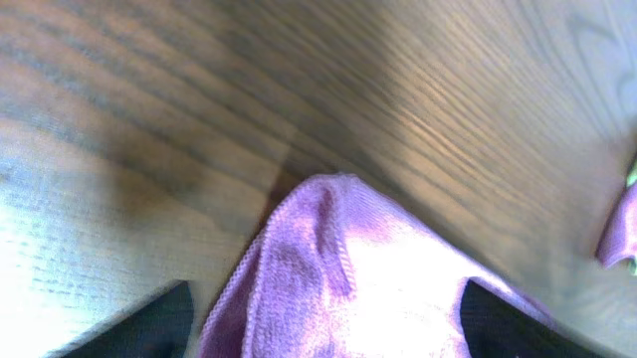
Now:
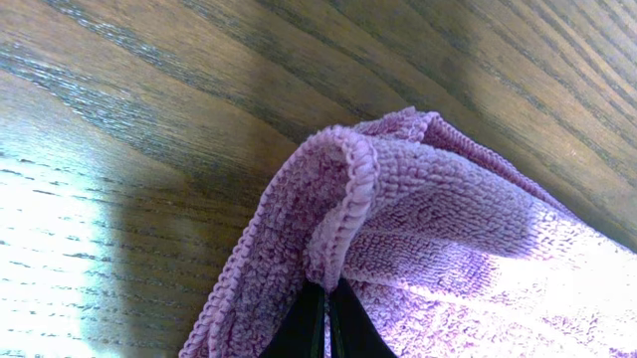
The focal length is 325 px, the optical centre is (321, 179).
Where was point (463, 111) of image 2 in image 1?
[369, 179]
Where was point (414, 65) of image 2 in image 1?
[340, 154]
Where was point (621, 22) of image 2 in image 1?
[460, 123]
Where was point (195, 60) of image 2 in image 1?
[222, 159]
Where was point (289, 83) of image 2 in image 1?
[271, 168]
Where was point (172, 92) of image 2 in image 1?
[209, 177]
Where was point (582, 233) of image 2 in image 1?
[435, 249]
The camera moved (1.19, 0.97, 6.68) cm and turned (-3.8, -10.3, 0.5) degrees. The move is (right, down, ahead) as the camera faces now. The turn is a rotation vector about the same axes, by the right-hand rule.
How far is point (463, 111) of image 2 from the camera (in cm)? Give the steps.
Same point in image 1: (369, 179)
Lens distortion: small
Corrected for the turn = (369, 179) rotated by (3.8, 10.3, -0.5) degrees = (431, 156)
Shift in y = 156 − 111 = 45 px
Pixels from centre = 156 − 179 = -23 px
Depth = (focal length × move down − pixels from centre × move ahead) ÷ shift = (325 × 0.97 − (-23) × 6.68) ÷ 45 = (315.25 − (-153.64)) ÷ 45 = 468.89 ÷ 45 = 10.4 cm
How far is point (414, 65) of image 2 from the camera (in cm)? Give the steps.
Same point in image 1: (340, 154)
Lens distortion: small
Corrected for the turn = (340, 154) rotated by (3.8, 10.3, -0.5) degrees = (400, 131)
Shift in y = 131 − 65 = 66 px
Pixels from centre = 131 − 179 = -48 px
Depth = (focal length × move down − pixels from centre × move ahead) ÷ shift = (325 × 0.97 − (-48) × 6.68) ÷ 66 = (315.25 − (-320.64)) ÷ 66 = 635.89 ÷ 66 = 9.6 cm
